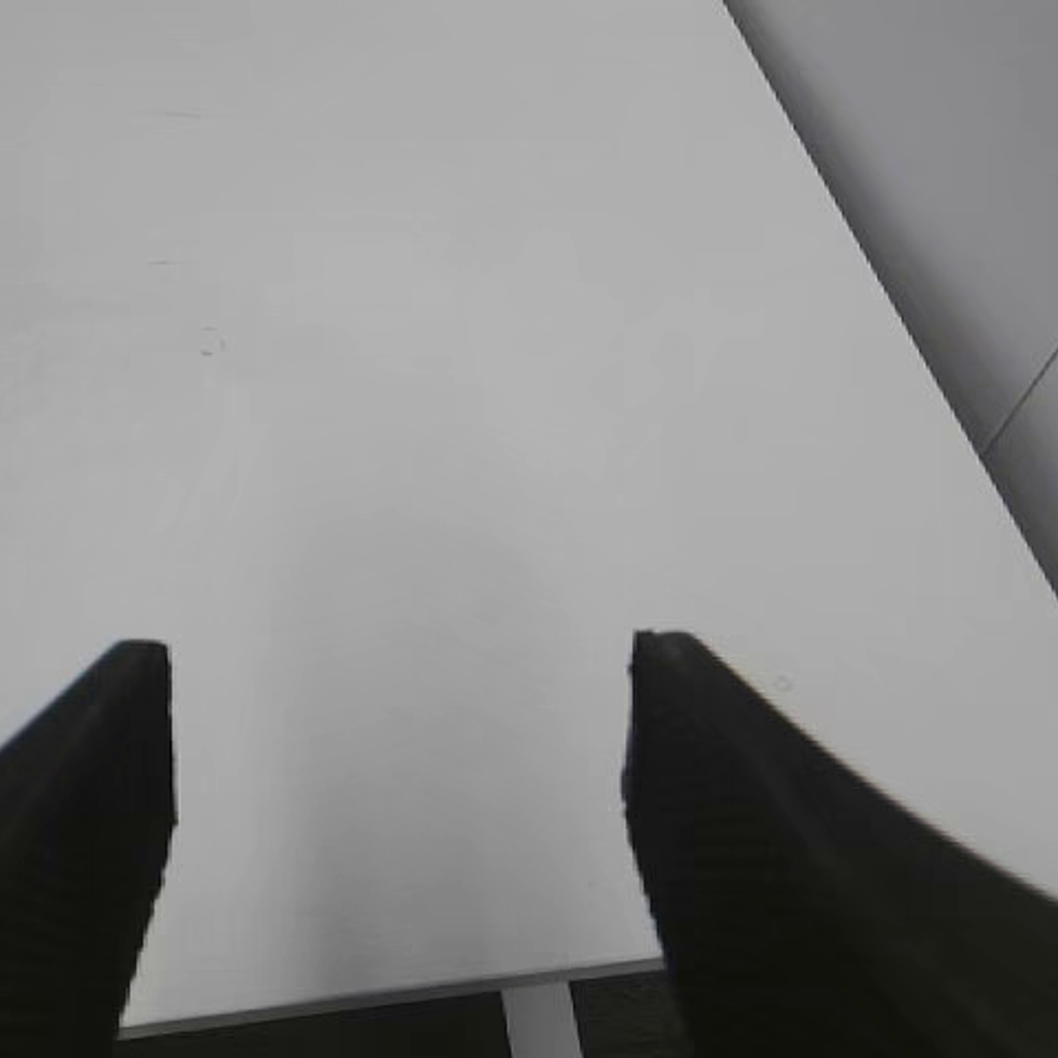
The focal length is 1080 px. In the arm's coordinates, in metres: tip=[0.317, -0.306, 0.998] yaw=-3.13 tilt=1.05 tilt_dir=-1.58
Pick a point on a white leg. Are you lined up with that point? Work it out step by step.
White leg: at (541, 1021)
Spot straight below the gripper: below the image
Offset right in the image ≈ 0.052 m
Offset up in the image ≈ 0.010 m
Image right, in the arm's axes = (cos(yaw), sin(yaw)) = (cos(-3.13), sin(-3.13)) = (-1.000, -0.012)
Image up, in the arm's axes = (-sin(yaw), cos(yaw)) = (0.012, -1.000)
Move = offset right × image right + offset up × image up = 0.052 × (-1.000, -0.012) + 0.010 × (0.012, -1.000) = (-0.052, -0.011) m
Target = tip + move = (0.317, -0.306) + (-0.052, -0.011) = (0.265, -0.317) m
Length of the move = √((-0.052)² + (-0.011)²) = 0.053 m
Lined up (within 0.02 m)? 0.053 ≥ 0.02, so no
